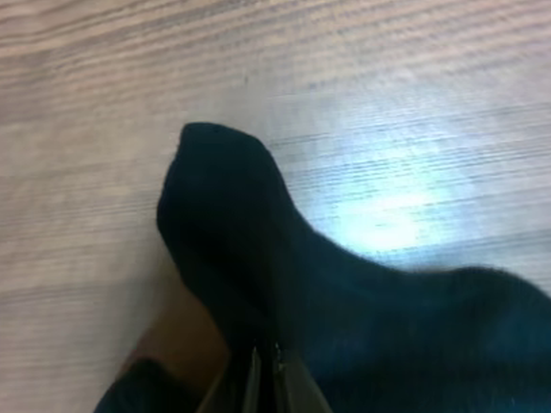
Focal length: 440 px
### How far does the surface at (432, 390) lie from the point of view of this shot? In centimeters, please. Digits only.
19.6

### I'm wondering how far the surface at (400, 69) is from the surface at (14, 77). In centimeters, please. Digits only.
19.7

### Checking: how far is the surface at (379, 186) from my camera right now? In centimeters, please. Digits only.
21.4

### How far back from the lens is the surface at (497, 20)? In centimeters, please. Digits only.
21.9

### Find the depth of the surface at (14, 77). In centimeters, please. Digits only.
22.4

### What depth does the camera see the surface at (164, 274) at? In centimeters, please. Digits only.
21.4

